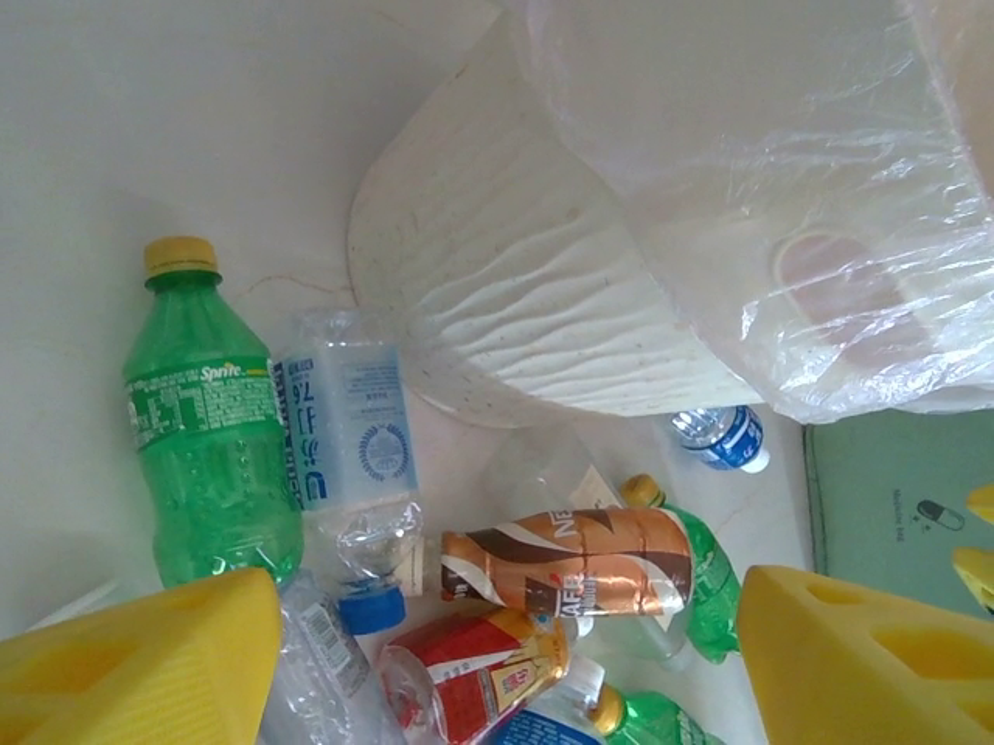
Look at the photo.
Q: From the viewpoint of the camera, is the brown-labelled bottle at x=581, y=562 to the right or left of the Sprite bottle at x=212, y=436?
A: right
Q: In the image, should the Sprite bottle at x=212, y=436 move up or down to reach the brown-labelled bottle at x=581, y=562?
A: down
